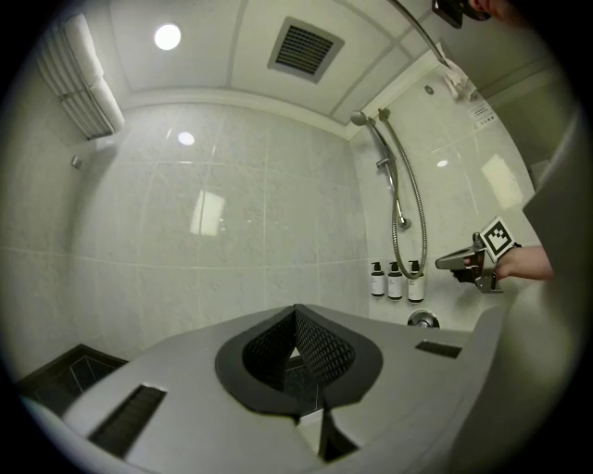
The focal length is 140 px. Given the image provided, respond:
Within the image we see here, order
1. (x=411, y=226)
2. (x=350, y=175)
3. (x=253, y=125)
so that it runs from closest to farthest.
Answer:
1. (x=411, y=226)
2. (x=253, y=125)
3. (x=350, y=175)

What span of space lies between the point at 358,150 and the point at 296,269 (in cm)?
82.9

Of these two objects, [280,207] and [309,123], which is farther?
[309,123]

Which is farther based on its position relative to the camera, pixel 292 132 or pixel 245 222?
pixel 292 132

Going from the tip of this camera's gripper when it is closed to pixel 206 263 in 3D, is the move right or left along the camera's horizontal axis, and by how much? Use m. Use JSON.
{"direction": "left", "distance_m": 0.306}

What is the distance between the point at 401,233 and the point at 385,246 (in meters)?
0.105

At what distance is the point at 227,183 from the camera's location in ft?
1.621

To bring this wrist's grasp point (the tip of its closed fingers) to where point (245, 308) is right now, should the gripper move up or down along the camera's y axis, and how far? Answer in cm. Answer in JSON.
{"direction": "down", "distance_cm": 21.0}

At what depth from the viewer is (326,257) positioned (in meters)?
0.613

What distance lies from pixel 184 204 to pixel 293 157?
20.24 inches

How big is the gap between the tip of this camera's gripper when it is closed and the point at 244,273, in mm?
415

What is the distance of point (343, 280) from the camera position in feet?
2.077

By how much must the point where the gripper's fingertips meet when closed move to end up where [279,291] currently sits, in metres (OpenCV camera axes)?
(-0.061, 0.160, 0.400)

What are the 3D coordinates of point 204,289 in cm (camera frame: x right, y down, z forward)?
(-30.3, 18.4, 41.2)

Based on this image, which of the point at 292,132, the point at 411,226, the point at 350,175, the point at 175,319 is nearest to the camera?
the point at 175,319

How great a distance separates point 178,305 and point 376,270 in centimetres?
82.9

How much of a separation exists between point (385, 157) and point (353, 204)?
293 mm

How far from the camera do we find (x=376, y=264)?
60.8 cm

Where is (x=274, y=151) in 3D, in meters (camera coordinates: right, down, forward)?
(-0.087, -0.396, 0.595)

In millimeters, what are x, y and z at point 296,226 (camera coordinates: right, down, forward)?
(15, -38, 580)

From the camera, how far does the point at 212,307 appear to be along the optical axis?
1.351 feet

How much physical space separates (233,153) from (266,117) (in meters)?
0.319

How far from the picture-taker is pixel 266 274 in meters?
0.502

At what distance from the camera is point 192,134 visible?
45.4 centimetres

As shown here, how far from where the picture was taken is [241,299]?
454 mm

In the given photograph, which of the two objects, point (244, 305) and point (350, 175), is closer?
point (244, 305)

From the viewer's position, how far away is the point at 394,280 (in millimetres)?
499
